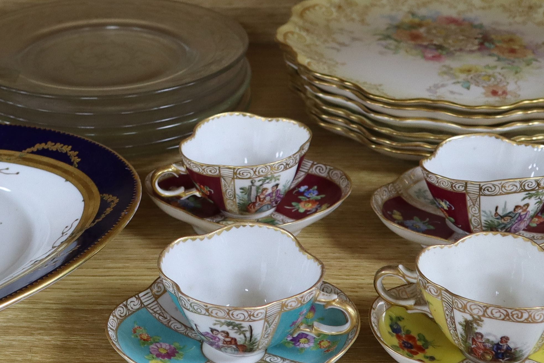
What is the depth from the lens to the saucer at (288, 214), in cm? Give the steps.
Edges: (148, 195), (350, 192)
Actual size across the view ≈ 15.8 cm
Size in pixels = √((350 − 148)² + (195 − 192)²) = 202 px
Focal length ≈ 1000 px
Depth = focal length × actual size ÷ size in pixels = 1000 × 15.8 ÷ 202 = 78.2 cm
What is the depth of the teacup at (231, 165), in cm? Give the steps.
Edges: (152, 178), (296, 178)
Actual size across the view ≈ 11.3 cm
Size in pixels = 296 − 152 = 144 px
Depth = focal length × actual size ÷ size in pixels = 1000 × 11.3 ÷ 144 = 78.5 cm
